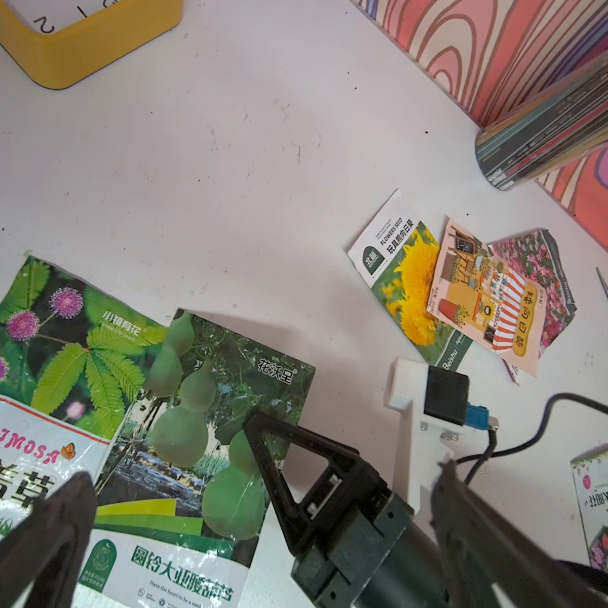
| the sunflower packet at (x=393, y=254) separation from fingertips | 31.2 centimeters |
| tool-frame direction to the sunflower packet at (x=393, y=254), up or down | down |
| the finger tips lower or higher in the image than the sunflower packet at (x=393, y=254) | lower |
